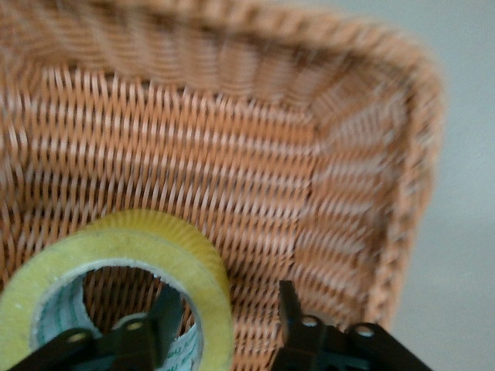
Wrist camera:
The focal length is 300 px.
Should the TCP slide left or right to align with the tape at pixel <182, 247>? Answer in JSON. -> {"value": "left"}
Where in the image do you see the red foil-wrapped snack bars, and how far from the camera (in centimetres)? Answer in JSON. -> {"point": null, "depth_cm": null}
